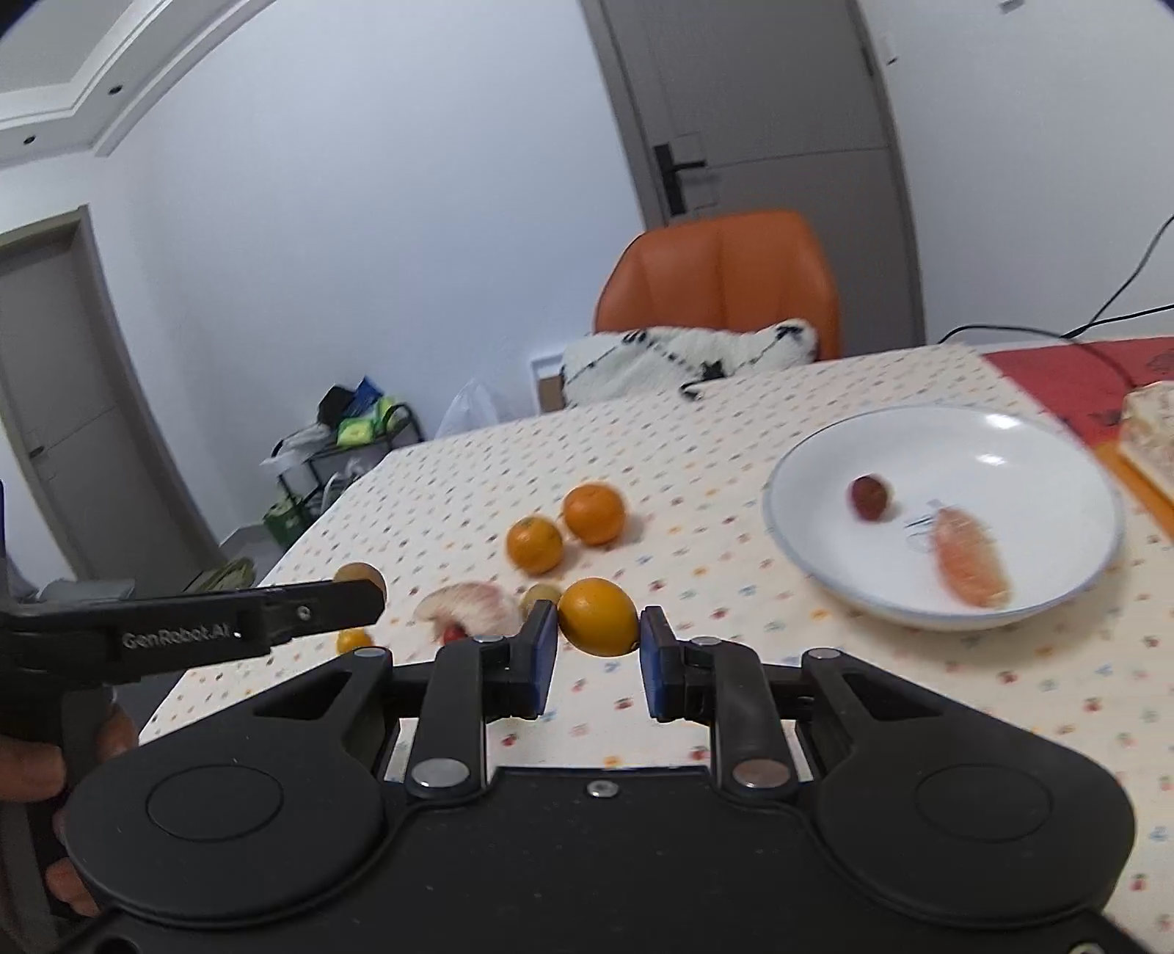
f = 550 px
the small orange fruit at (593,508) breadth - 4.1 cm.
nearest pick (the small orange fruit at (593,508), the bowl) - The bowl.
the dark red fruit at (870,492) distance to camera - 29.5 cm.
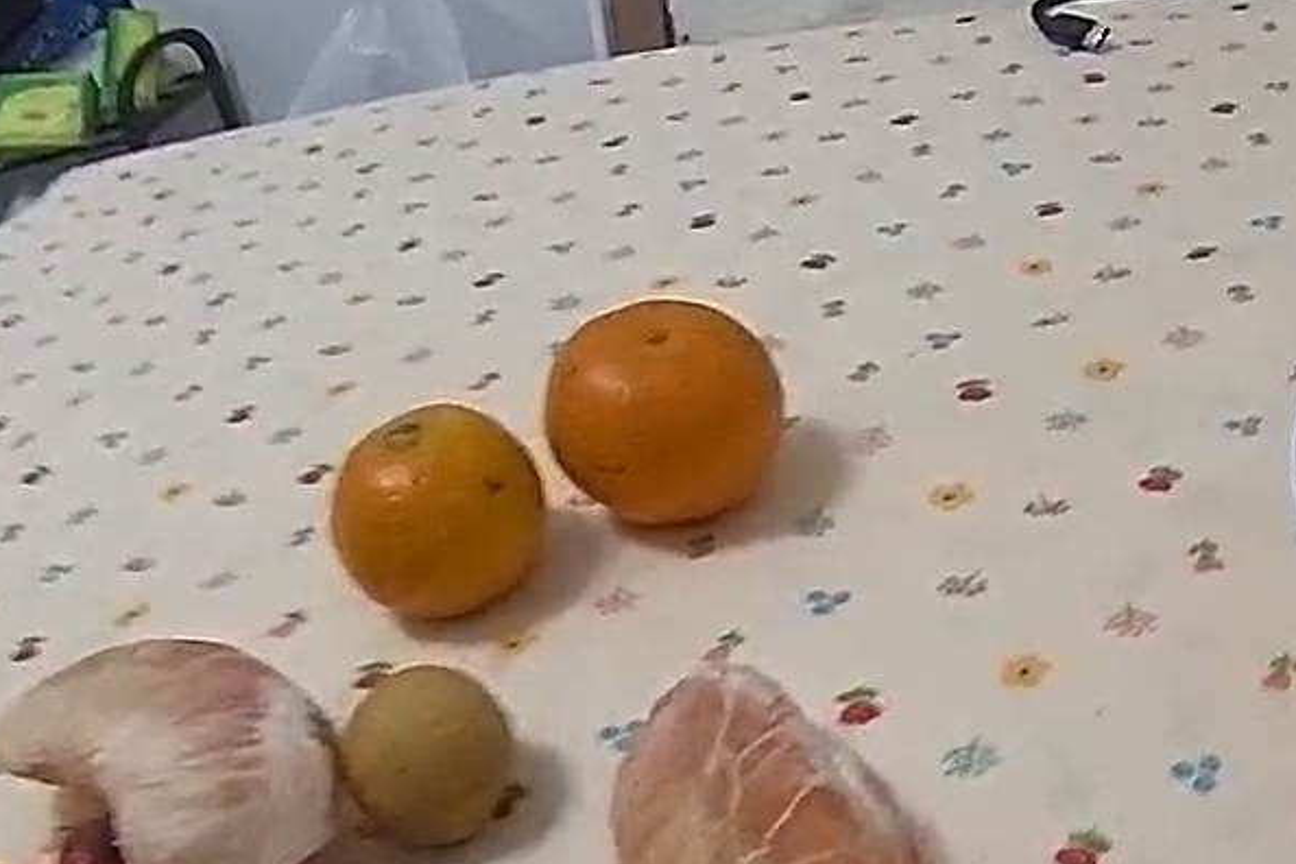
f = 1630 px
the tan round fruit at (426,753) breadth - 2.6 cm.
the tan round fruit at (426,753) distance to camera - 23.7 cm.
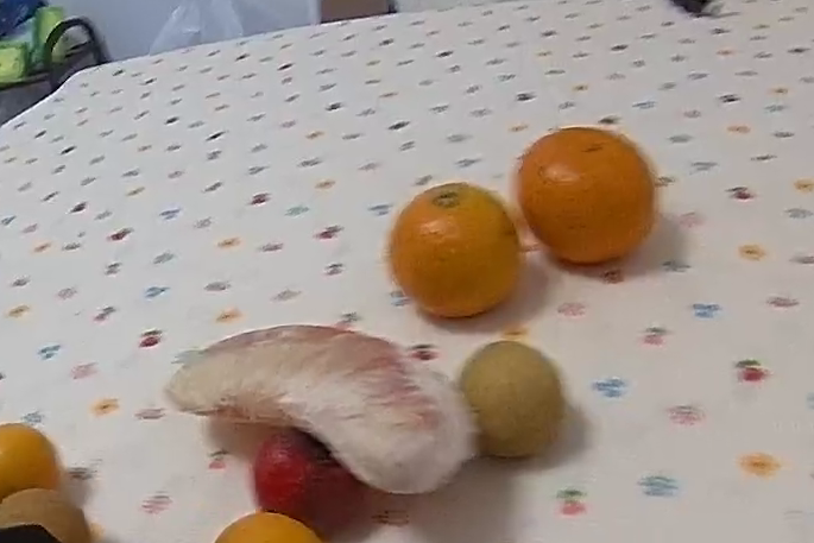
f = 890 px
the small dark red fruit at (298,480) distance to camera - 18.8 cm.
